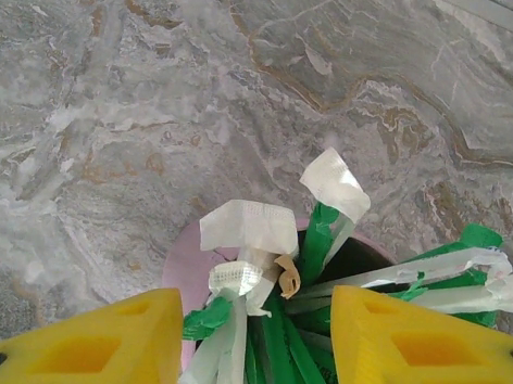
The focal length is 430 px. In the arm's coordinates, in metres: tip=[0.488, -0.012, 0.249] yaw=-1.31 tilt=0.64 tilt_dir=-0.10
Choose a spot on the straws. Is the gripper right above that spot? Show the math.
Straws: pixel (336, 188)
Where the gripper would land: (231, 290)
Offset right in the image ≈ 0.032 m
Offset up in the image ≈ 0.029 m
Image right, in the arm's axes = (cos(yaw), sin(yaw)) = (cos(-1.31), sin(-1.31)) = (0.258, -0.966)
Image up, in the arm's axes = (-sin(yaw), cos(yaw)) = (0.966, 0.258)
Move = offset right × image right + offset up × image up = 0.032 × (0.258, -0.966) + 0.029 × (0.966, 0.258) = (0.036, -0.023) m
Target = tip + move = (0.488, -0.012) + (0.036, -0.023) = (0.524, -0.035) m
Distance to move = √(0.036² + (-0.023)²) = 0.043 m
Lined up (within 0.02 m)? 0.043 ≥ 0.02, so no
